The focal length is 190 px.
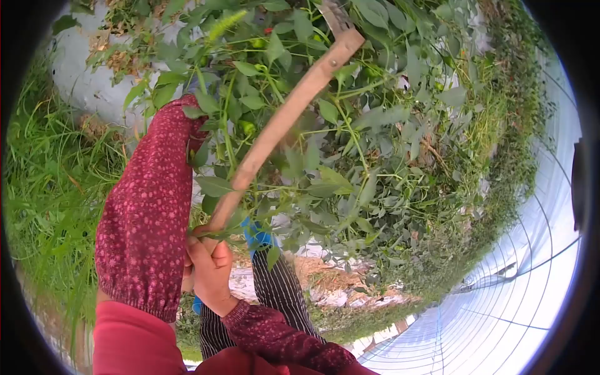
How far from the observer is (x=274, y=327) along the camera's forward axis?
23.9cm

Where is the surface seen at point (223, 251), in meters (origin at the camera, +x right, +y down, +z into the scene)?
(-0.096, 0.088, 0.236)

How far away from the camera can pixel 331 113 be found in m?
0.212

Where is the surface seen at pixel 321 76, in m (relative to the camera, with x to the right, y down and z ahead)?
(0.031, -0.127, 0.194)

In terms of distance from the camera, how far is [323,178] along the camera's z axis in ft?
0.888

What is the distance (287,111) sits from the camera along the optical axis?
0.667 ft

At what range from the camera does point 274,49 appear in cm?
17.4

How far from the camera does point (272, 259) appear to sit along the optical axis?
0.347 metres

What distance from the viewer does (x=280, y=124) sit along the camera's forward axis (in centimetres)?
20.7

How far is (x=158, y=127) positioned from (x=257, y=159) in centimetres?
13.4

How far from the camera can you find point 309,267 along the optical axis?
1.086m

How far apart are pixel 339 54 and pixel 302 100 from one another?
77 millimetres

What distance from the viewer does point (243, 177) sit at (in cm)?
21.2

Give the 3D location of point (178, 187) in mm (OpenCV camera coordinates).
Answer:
(-127, 2, 182)
